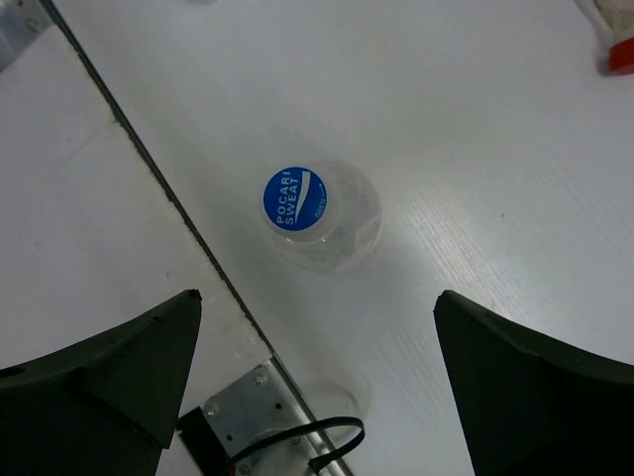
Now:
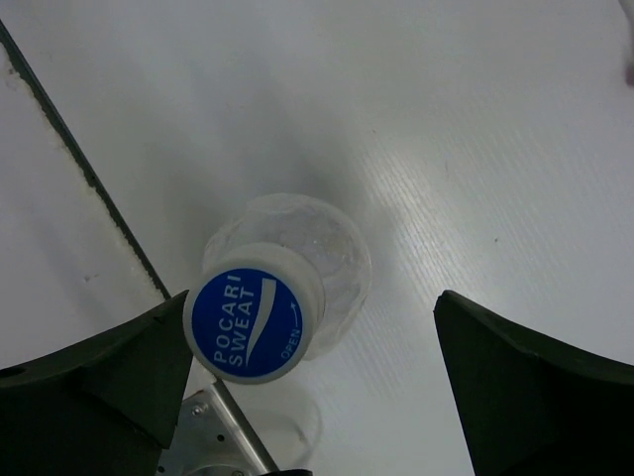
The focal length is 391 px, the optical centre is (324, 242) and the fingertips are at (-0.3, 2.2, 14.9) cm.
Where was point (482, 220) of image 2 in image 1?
[488, 199]
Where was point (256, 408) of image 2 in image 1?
[308, 380]
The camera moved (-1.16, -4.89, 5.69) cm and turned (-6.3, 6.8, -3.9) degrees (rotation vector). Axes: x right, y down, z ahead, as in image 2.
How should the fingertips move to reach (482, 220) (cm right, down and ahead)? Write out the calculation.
In image 1: (488, 199)
Lens distortion: small
Without the rotation = (488, 199) rotated by (6.3, -6.8, 3.9) degrees = (442, 167)
Parallax in y = 167 - 220 = -53 px
Pixels from centre = 167 - 242 = -75 px
Depth = (focal length × move down - pixels from centre × move ahead) / parallax = (391 × (-4.89) - (-75) × 5.69) / (-53) = (-1911.99 - (-426.75)) / (-53) = -1485.24 / (-53) = 28.0 cm
Right of the camera = (x - centre x) × depth / focal length = (482 - 324) × 28.0 / 391 = 11.3 cm
Down from the camera = (y - centre y) × depth / focal length = (220 - 242) × 28.0 / 391 = -1.6 cm
Offset = (right, down, depth) - fingertips = (11.3, -1.6, 28.0) - (-0.3, 2.2, 14.9) = (11.6, -3.8, 13.1) cm
If I closed now, would that point be between the fingertips? no
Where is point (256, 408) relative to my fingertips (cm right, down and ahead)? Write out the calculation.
In image 1: (308, 380)
Lens distortion: small
Without the rotation = (308, 380) rotated by (6.3, -6.8, 3.9) degrees = (255, 332)
Parallax in y = 332 - 408 = -76 px
Pixels from centre = 332 - 242 = 90 px
Depth = (focal length × move down - pixels from centre × move ahead) / parallax = (391 × (-4.89) - 90 × 5.69) / (-76) = (-1911.99 - 512.1) / (-76) = -2424.09 / (-76) = 31.9 cm
Right of the camera = (x - centre x) × depth / focal length = (256 - 324) × 31.9 / 391 = -5.5 cm
Down from the camera = (y - centre y) × depth / focal length = (408 - 242) × 31.9 / 391 = 13.5 cm
Offset = (right, down, depth) - fingertips = (-5.5, 13.5, 31.9) - (-0.3, 2.2, 14.9) = (-5.2, 11.3, 17.0) cm
If I closed now, would that point be between the fingertips? no
